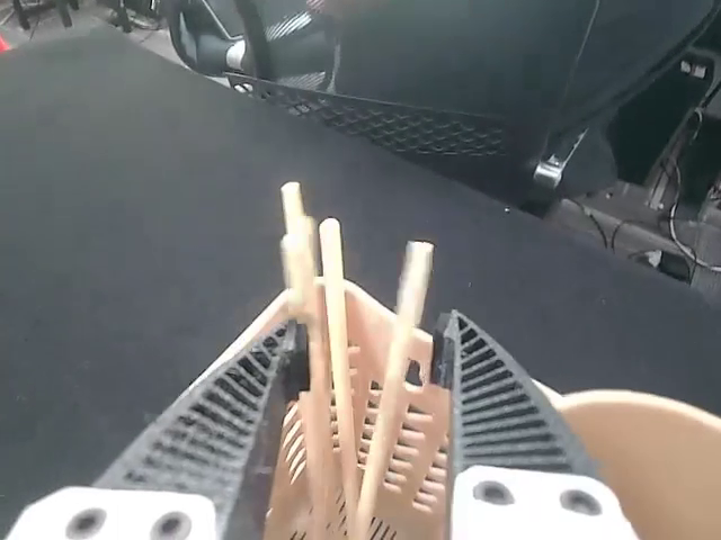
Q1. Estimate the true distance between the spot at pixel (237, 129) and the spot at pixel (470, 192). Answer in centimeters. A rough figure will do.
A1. approx. 22cm

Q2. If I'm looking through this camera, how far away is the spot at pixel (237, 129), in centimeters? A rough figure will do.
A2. approx. 47cm

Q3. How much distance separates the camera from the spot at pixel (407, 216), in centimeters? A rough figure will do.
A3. approx. 40cm

